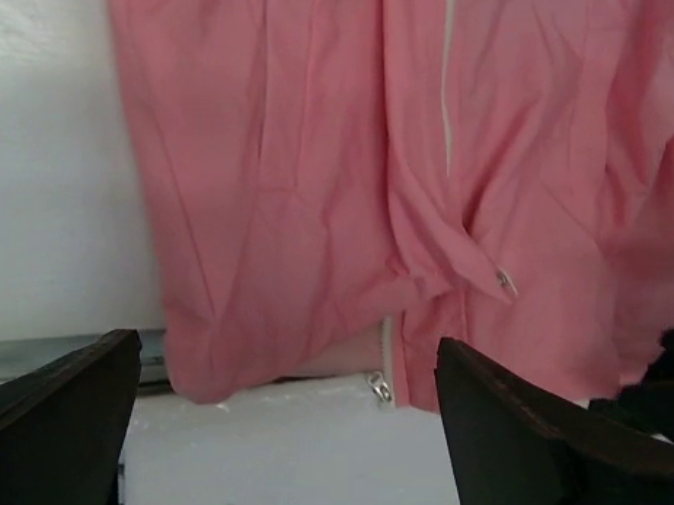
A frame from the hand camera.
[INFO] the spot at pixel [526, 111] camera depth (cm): 38.8
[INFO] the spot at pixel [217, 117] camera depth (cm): 26.5
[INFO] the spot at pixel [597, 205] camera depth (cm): 43.2
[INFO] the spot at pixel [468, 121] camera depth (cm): 37.3
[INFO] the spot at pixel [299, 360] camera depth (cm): 34.5
